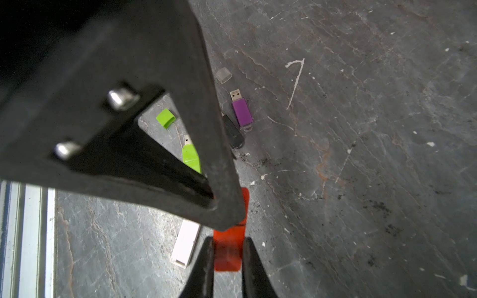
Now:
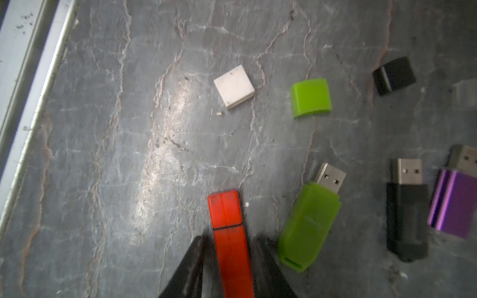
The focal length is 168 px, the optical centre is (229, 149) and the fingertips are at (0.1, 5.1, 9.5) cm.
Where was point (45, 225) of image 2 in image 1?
[76, 259]
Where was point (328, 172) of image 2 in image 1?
[187, 137]
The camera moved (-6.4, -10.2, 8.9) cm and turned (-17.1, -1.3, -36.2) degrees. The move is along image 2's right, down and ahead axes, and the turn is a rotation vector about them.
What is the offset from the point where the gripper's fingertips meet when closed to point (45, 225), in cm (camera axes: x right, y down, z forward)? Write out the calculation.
Same point in image 1: (76, 259)
Lens distortion: small
Corrected for the turn = (76, 259) rotated by (17.1, 1.3, 36.2) degrees = (73, 102)
Parallax in y = 102 − 225 = -123 px
Pixels from centre = 102 − 149 = -47 px
Depth = (focal length × move down − pixels from centre × move ahead) ÷ parallax = (168 × (-10.2) − (-47) × 8.9) ÷ (-123) = (-1713.6 − (-418.3)) ÷ (-123) = -1295.3 ÷ (-123) = 10.5 cm
Right of the camera ≈ -11.6 cm
Down from the camera ≈ 4.5 cm
Offset = (right, down, depth) − fingertips = (-11.6, 4.5, 10.5) − (0.1, 5.1, 9.5) = (-11.7, -0.6, 1.0) cm
Between the fingers? no
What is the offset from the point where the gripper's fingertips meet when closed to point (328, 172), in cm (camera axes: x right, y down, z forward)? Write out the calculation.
Same point in image 1: (187, 137)
Lens distortion: small
Corrected for the turn = (187, 137) rotated by (17.1, 1.3, 36.2) degrees = (220, 63)
Parallax in y = 63 − 172 = -109 px
Pixels from centre = 63 − 149 = -86 px
Depth = (focal length × move down − pixels from centre × move ahead) ÷ parallax = (168 × (-10.2) − (-86) × 8.9) ÷ (-109) = (-1713.6 − (-765.4)) ÷ (-109) = -948.2 ÷ (-109) = 8.7 cm
Right of the camera = (x − centre x) × depth ÷ focal length = (328 − 229) × 8.7 ÷ 168 = 5.1 cm
Down from the camera = (y − centre y) × depth ÷ focal length = (172 − 149) × 8.7 ÷ 168 = 1.2 cm
Offset = (right, down, depth) − fingertips = (5.1, 1.2, 8.7) − (0.1, 5.1, 9.5) = (5.0, -3.9, -0.8) cm
Between the fingers? no
